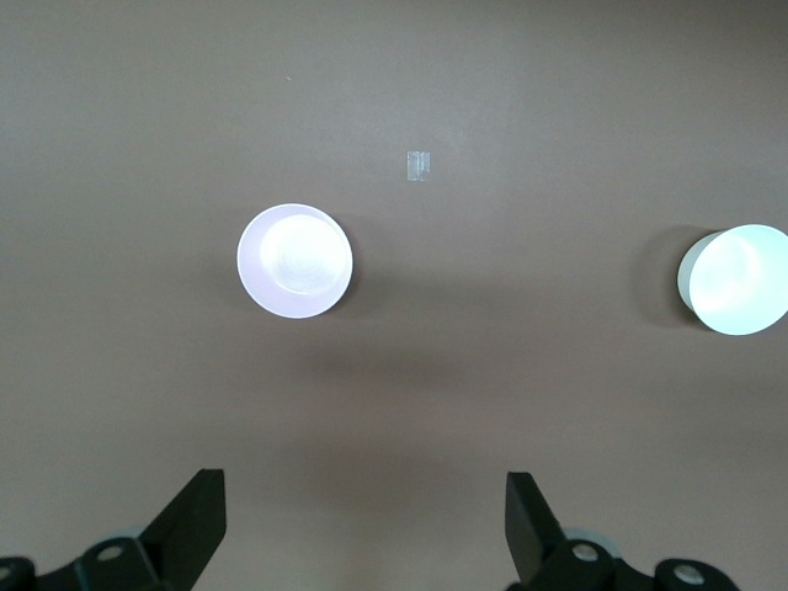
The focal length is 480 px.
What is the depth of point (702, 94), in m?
0.49
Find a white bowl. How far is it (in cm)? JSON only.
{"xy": [293, 249], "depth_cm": 53.4}
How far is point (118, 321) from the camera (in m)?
0.55
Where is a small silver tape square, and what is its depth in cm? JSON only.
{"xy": [416, 159], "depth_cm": 51.1}
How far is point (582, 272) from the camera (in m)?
0.54
